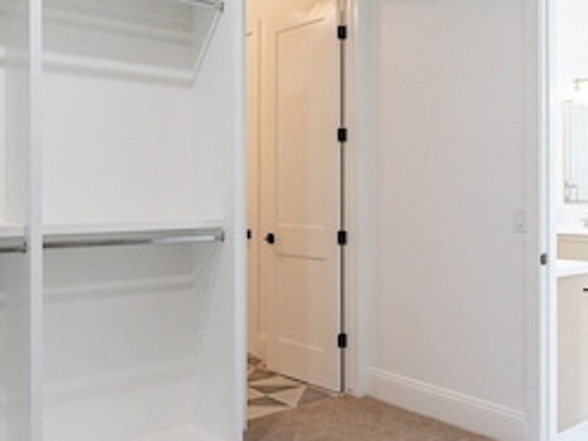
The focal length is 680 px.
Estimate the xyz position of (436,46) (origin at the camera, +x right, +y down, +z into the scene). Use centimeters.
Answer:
(79, -96, 360)

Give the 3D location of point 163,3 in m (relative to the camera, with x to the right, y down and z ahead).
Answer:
(-0.59, -1.01, 3.22)

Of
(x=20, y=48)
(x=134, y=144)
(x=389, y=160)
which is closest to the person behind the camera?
(x=20, y=48)

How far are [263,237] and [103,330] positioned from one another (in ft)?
6.08

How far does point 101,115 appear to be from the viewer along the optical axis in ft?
10.2

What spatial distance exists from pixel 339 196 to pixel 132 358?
1.55 meters

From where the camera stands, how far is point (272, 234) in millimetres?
4744

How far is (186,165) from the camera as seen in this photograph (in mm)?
3329

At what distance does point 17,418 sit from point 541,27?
2.79 m

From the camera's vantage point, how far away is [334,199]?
417 centimetres

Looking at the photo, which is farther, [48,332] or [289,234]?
[289,234]

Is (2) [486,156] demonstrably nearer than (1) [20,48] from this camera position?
No

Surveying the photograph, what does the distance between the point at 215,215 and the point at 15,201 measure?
794mm

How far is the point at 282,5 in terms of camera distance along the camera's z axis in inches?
180

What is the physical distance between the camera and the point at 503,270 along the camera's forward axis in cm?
331

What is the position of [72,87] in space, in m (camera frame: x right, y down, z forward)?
(-0.93, -0.58, 3.05)

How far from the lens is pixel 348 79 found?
405 cm

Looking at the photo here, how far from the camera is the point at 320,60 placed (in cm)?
425

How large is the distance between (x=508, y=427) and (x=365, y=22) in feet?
7.89

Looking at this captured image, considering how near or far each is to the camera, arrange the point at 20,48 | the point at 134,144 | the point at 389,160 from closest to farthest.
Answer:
1. the point at 20,48
2. the point at 134,144
3. the point at 389,160

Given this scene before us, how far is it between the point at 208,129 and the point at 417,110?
123 cm

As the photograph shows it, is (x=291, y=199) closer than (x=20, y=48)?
No

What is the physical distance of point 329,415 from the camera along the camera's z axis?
12.5ft
